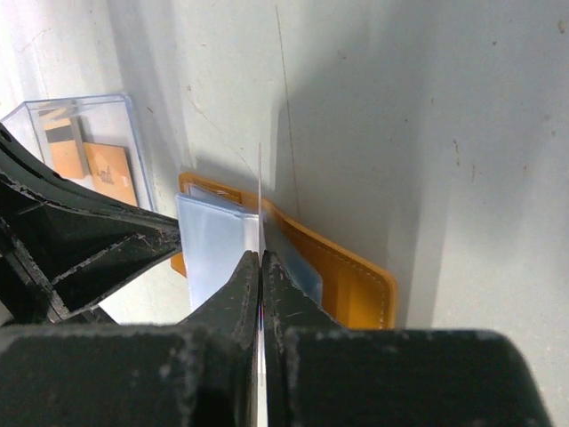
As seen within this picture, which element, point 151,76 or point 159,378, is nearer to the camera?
point 159,378

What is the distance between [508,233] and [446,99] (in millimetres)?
43

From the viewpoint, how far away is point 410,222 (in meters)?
0.134

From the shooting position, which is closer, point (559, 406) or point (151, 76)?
point (559, 406)

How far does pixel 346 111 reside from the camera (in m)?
0.139

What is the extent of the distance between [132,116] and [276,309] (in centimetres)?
21.5

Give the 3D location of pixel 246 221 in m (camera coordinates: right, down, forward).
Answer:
(-0.018, 0.004, 0.182)

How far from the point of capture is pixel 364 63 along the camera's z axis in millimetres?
129

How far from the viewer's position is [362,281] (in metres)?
0.152

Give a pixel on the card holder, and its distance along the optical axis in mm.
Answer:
(355,279), 155 mm

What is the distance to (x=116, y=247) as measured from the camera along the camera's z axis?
207 mm

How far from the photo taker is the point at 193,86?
19.8 centimetres

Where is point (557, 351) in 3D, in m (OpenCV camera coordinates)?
(0.078, 0.040, 0.113)

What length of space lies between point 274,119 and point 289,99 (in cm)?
1.3

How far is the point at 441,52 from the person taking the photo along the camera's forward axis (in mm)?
112

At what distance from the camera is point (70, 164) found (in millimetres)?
346

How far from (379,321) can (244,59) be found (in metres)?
0.124

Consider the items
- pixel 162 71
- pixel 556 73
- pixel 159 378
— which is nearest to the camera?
pixel 159 378
